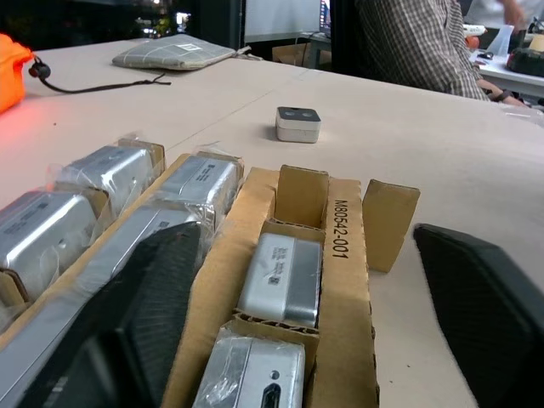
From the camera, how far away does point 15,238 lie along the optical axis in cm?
10.7

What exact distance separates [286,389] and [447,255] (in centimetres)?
5.2

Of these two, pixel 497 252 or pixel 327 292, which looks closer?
pixel 497 252

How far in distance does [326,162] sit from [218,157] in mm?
147

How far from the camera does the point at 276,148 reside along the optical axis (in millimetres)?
313

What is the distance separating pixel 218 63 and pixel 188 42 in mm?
62

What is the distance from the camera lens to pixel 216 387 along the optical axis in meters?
0.08

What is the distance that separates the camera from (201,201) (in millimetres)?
136

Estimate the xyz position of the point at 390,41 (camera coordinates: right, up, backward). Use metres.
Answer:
(0.261, 0.359, -0.736)

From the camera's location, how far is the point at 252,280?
4.39 inches

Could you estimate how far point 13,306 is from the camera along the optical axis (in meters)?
0.10

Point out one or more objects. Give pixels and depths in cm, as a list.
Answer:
- checked shirt (408, 43): 71.6 cm

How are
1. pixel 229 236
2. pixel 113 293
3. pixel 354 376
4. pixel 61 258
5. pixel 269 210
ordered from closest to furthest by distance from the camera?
pixel 113 293 → pixel 354 376 → pixel 61 258 → pixel 229 236 → pixel 269 210

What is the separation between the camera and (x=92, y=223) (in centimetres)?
13.2

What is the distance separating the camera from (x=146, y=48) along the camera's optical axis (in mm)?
514

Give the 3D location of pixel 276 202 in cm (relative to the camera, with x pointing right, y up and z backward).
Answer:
(0.2, 0.1, -18.1)

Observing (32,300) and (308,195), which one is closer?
(32,300)

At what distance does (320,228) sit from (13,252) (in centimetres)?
12.8
